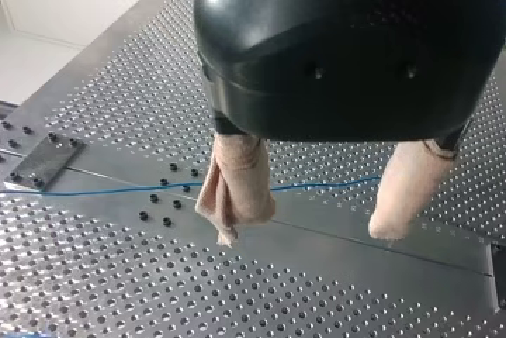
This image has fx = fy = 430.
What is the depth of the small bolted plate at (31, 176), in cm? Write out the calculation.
True size ~ 9.6 cm
Edges: (20, 188), (69, 138)
Size in pixels = sqrt((69 - 20)**2 + (188 - 138)**2) = 70 px
Depth = focal length * true size / size in pixels = 430 * 9.6 / 70 = 59.0 cm
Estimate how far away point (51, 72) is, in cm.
166.2
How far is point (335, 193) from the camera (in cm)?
60.7
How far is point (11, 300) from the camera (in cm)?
43.7
